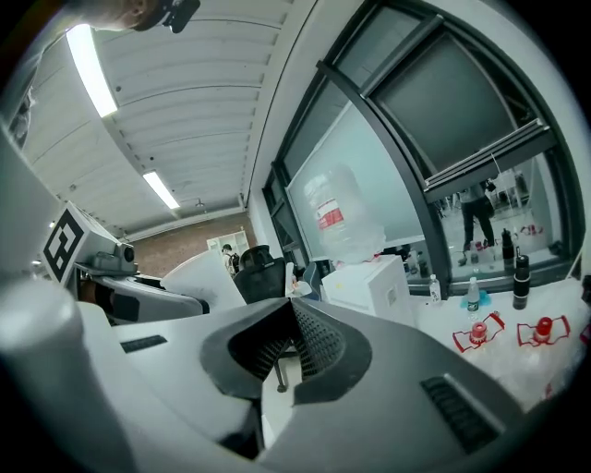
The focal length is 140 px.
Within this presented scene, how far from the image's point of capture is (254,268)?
2.998 feet

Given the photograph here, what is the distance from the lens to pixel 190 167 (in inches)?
75.97

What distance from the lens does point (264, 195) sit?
3.204m

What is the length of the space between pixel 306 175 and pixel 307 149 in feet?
1.173

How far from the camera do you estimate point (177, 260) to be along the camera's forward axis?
9.479ft

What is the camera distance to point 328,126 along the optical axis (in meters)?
1.231

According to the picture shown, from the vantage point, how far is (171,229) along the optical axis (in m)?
2.966

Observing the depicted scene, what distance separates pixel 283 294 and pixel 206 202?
3.273m

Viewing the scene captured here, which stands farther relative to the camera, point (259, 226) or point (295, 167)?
point (259, 226)

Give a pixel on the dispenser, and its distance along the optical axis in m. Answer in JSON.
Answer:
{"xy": [375, 283], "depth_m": 0.445}

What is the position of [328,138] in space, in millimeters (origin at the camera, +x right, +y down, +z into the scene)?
(347, -972, 1239)

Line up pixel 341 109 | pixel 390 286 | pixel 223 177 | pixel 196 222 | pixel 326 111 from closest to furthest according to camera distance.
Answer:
pixel 390 286 < pixel 341 109 < pixel 326 111 < pixel 223 177 < pixel 196 222

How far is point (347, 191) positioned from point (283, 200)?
183.1 centimetres

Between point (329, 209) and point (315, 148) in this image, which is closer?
point (329, 209)

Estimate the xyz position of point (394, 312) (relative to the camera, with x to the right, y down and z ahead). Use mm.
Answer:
(420, 333, 460)

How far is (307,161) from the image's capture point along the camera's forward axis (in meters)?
1.630

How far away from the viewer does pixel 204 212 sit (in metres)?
3.302

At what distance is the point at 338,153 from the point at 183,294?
57.75 inches
